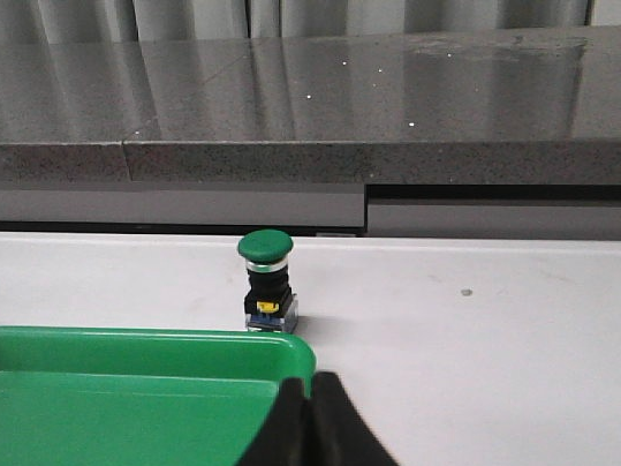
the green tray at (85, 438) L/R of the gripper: left
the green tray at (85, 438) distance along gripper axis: 0.18 m
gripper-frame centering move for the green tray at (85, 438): left by 0.13 m, down by 0.15 m
